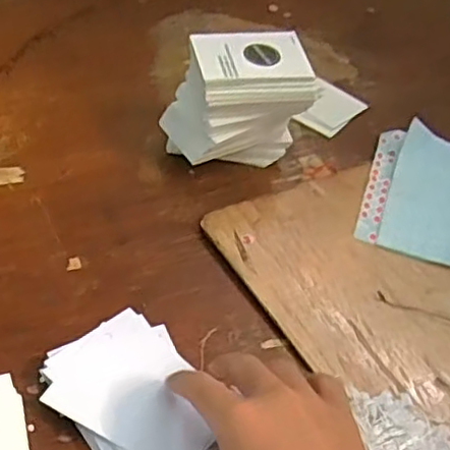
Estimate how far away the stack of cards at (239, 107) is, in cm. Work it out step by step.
Edge pixels: (173, 100), (315, 100)
True span ≈ 12.0 cm
Span in pixels = 315 − 173 = 142 px
Focal length ≈ 650 px
Distance from the camera = focal length × true span / span in pixels = 650 × 12.0 / 142 = 54.9 cm
